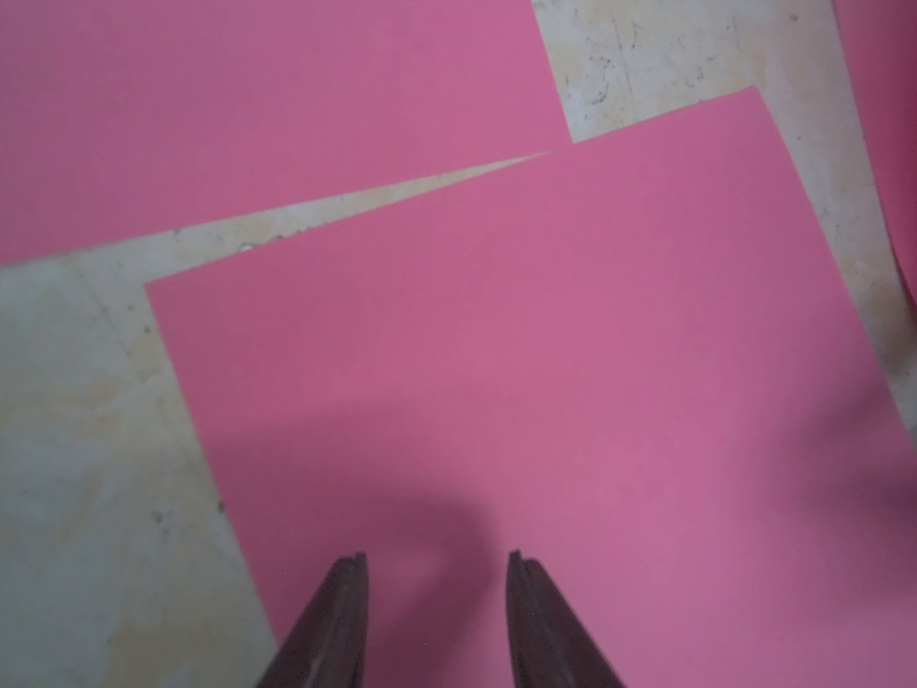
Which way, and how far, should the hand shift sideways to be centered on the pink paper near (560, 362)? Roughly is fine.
0.04 metres to the right or so.

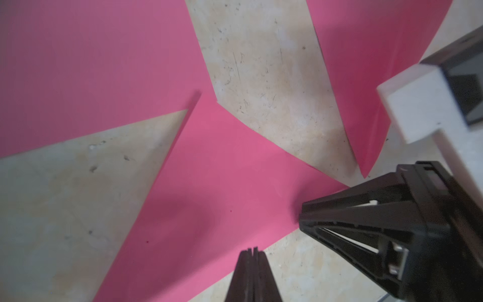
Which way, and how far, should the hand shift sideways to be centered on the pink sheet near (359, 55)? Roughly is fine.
0.13 metres to the right or so.

